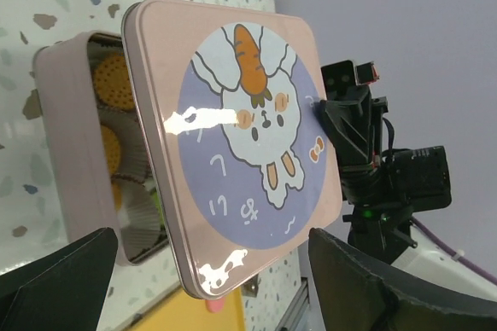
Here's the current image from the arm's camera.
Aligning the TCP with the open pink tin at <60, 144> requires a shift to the left.
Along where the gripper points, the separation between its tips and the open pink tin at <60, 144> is 10.6cm.
